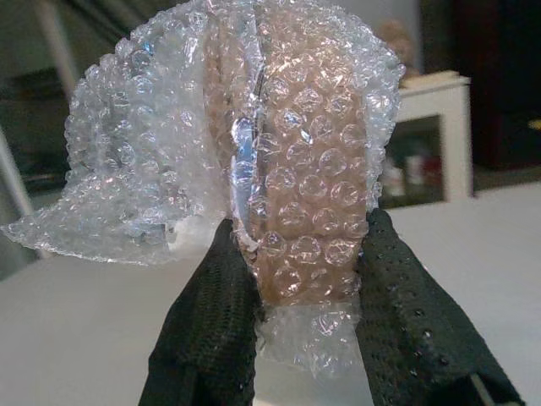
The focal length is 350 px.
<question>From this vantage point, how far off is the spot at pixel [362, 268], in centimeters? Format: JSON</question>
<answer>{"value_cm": 7.2}</answer>
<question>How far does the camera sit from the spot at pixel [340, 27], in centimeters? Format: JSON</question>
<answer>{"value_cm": 9.0}</answer>
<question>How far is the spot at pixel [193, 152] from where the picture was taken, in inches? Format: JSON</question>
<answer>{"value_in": 4.0}</answer>
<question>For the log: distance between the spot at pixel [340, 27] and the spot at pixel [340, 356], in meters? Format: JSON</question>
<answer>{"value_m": 0.084}</answer>
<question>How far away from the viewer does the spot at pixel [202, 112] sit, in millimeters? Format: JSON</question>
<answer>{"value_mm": 96}</answer>
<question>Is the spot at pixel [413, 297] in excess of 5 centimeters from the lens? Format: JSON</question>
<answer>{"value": true}</answer>
